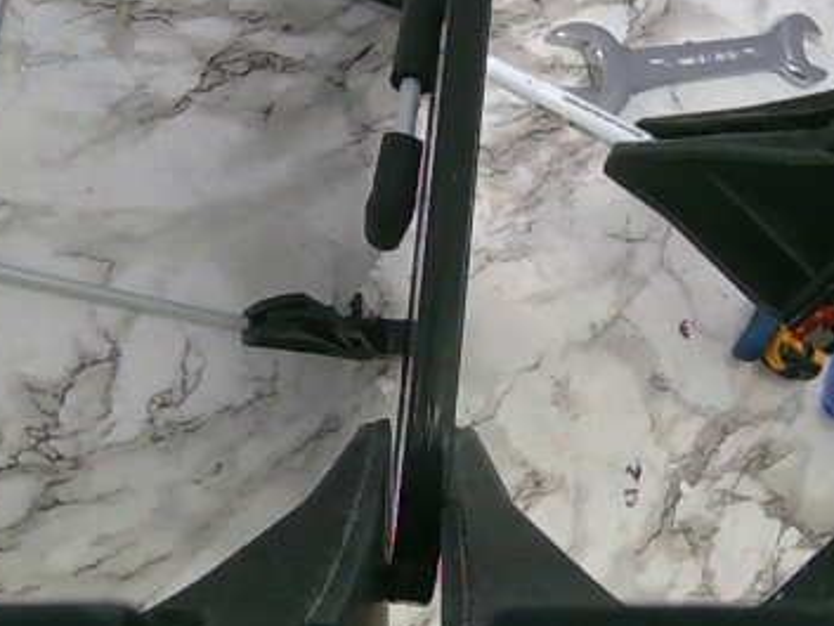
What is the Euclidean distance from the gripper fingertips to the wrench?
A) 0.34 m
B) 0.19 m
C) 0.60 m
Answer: A) 0.34 m
